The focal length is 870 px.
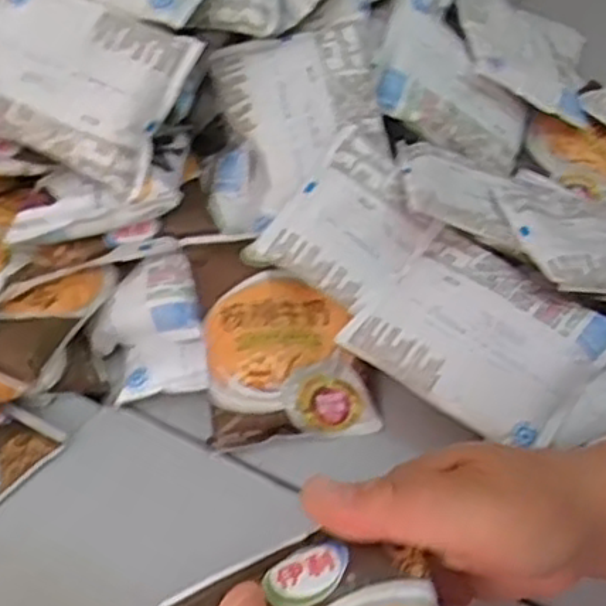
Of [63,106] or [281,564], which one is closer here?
[281,564]

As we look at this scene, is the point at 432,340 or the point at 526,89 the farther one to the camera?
the point at 526,89

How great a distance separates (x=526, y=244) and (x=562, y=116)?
0.163 metres

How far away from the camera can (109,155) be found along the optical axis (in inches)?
19.35

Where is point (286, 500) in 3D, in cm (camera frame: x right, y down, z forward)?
(-0.8, 10.6, 47.0)

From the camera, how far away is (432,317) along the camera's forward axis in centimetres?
47.5

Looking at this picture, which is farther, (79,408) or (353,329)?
(79,408)

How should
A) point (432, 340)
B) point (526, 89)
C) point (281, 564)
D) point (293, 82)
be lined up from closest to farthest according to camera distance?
point (281, 564) → point (432, 340) → point (293, 82) → point (526, 89)

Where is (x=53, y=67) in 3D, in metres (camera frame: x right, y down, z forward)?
(-0.135, -0.129, 0.503)

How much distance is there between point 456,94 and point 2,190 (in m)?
0.294

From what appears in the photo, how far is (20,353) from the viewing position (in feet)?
1.638

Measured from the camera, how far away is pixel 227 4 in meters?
0.530

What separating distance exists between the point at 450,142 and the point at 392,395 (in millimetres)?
183

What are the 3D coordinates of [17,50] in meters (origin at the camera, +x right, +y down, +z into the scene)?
(-0.157, -0.141, 0.516)

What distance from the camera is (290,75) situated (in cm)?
53.0

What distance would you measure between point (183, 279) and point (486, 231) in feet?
0.592

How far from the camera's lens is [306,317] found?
1.676 ft

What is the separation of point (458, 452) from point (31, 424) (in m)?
0.294

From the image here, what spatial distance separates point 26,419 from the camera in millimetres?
525

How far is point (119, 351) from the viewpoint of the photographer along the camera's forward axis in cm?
56.7

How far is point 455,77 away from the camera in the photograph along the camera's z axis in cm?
57.1

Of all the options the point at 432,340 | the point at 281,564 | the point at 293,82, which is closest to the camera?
the point at 281,564

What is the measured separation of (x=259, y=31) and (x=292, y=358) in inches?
7.84
